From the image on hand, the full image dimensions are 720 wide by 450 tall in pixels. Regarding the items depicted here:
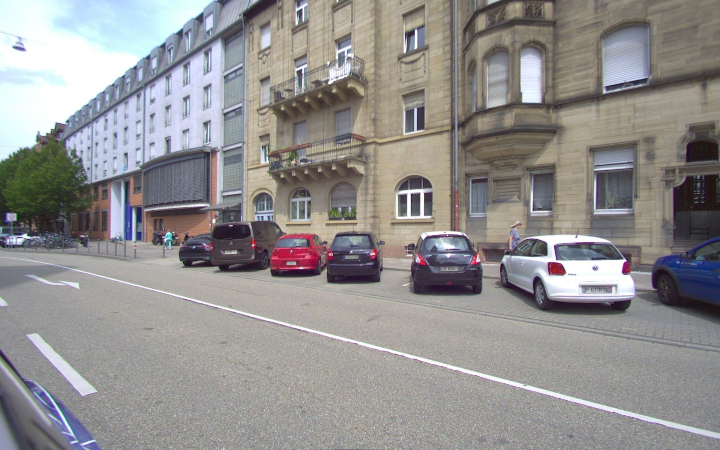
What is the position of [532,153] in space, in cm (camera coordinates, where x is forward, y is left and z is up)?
(1318, -628, 240)

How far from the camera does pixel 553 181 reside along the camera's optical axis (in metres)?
13.4

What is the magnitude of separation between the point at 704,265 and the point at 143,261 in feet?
73.2

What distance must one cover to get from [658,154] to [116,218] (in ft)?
166

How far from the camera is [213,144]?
28.4 meters

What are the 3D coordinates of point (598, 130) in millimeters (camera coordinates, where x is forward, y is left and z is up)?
(11880, -7752, 2876)

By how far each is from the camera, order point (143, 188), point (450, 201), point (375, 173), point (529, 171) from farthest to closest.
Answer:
point (143, 188) → point (375, 173) → point (450, 201) → point (529, 171)

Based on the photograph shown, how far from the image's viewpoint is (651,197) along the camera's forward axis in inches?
433

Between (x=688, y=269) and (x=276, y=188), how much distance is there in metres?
18.9

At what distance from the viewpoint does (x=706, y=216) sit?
12.3 meters

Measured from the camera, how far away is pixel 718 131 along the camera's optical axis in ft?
33.5

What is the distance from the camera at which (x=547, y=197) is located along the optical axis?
13.5 metres

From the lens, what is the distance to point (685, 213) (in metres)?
12.7

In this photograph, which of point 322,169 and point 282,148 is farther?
point 282,148

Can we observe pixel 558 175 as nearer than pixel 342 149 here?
Yes

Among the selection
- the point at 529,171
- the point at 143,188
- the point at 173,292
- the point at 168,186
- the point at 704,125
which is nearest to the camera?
the point at 173,292

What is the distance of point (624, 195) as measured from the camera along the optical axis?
39.5 feet

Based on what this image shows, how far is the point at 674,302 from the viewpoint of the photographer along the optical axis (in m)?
7.63

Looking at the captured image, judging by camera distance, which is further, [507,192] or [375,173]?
[375,173]

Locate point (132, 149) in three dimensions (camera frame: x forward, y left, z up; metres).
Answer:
(39.84, 23.67, 7.65)

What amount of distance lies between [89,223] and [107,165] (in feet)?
34.6

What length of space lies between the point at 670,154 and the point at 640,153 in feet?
2.31

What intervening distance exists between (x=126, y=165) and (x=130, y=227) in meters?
6.75
